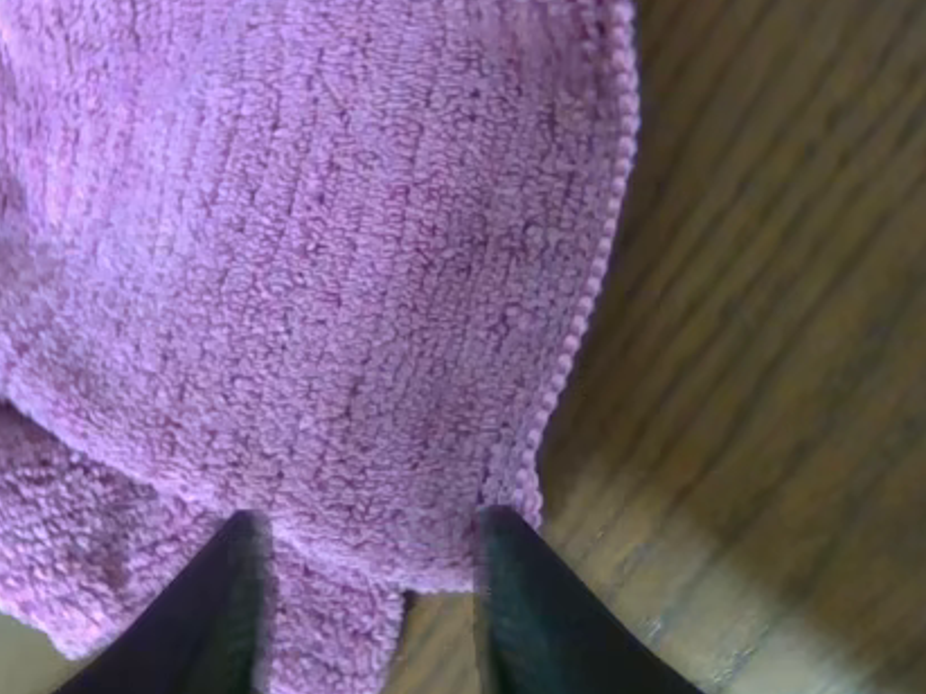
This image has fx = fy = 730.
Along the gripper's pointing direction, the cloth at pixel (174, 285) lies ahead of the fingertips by 5.3 cm.
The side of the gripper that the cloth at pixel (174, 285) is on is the left.
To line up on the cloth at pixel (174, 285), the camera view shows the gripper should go up.
